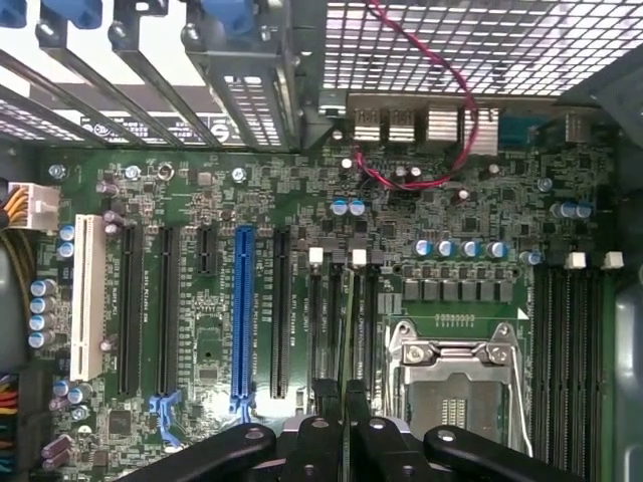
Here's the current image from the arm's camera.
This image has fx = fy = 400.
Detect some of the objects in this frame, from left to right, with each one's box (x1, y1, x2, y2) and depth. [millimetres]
1. white power connector: [9, 182, 60, 234], 199 mm
2. green computer motherboard: [42, 136, 613, 481], 217 mm

